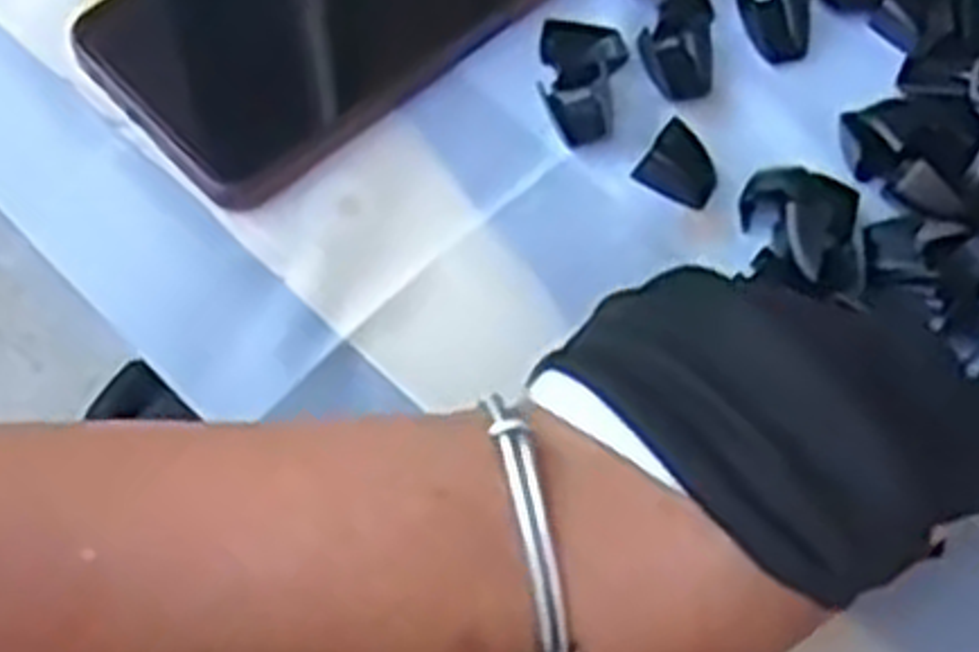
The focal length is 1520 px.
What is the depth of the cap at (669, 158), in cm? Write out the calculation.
Edges: (647, 147), (714, 194)
Real size ≈ 2.2 cm
Size in pixels = √((714 − 647)² + (194 − 147)²) = 82 px
Distance = focal length × real size ÷ size in pixels = 1520 × 2.2 ÷ 82 = 40.8 cm
